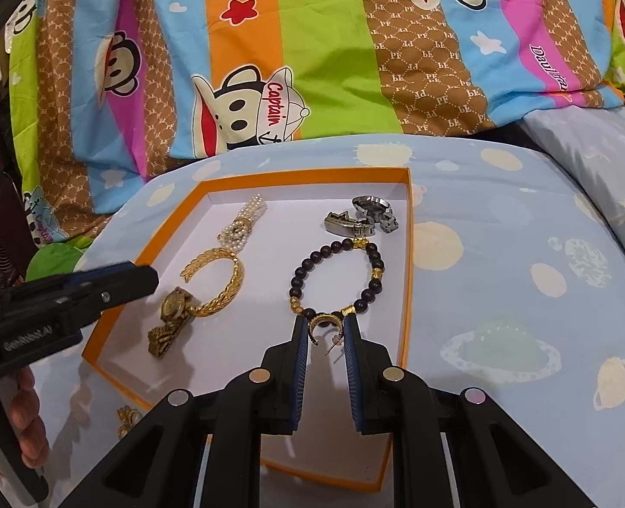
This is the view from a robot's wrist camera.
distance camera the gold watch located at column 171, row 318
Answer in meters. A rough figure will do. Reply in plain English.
The distance from the camera to the gold watch located at column 171, row 318 is 0.16 m.
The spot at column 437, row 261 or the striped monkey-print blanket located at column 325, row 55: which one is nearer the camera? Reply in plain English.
Between the spot at column 437, row 261 and the striped monkey-print blanket located at column 325, row 55, the one closer to the camera is the spot at column 437, row 261.
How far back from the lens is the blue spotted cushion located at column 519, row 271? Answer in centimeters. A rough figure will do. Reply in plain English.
The blue spotted cushion located at column 519, row 271 sits 14 cm from the camera.
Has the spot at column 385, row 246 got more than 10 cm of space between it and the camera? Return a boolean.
true
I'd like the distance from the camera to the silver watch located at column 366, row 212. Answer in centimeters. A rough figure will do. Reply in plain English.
The estimated depth of the silver watch located at column 366, row 212 from the camera is 19 cm.
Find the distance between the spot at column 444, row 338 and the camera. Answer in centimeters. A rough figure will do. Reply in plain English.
The distance between the lens and the spot at column 444, row 338 is 13 cm.
